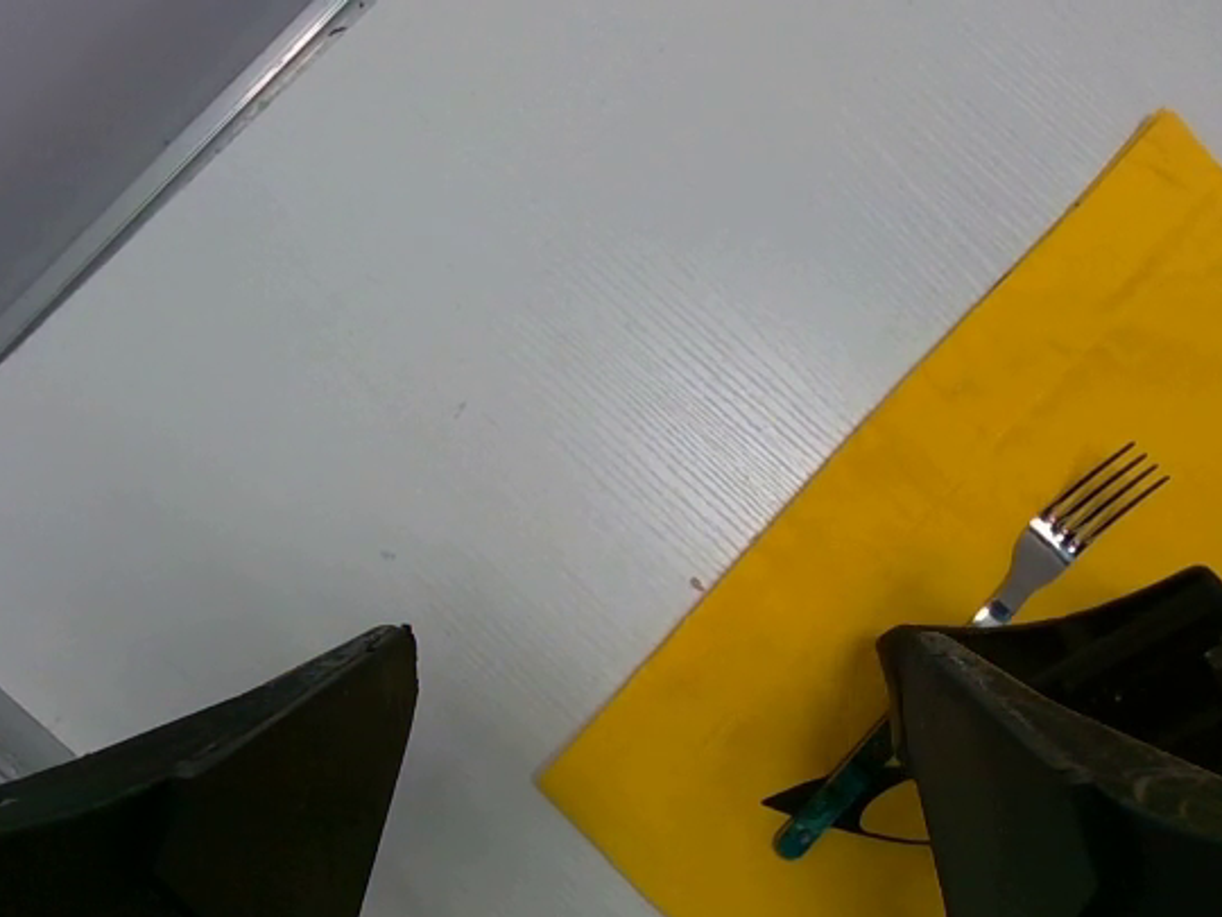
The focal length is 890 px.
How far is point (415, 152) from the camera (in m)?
0.349
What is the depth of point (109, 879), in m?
0.073
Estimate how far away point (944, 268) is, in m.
0.364
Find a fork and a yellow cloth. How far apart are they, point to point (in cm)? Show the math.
Fork: at (1078, 515), depth ≈ 36.3 cm
Yellow cloth: at (1168, 322), depth ≈ 37.0 cm
Difference across the image ≈ 9.1 cm
Depth difference = 37.0 - 36.3 = 0.7 cm
Straight-line distance = sqrt(difference across the image^2 + depth difference^2) = sqrt(9.1^2 + 0.7^2) = 9.1 cm
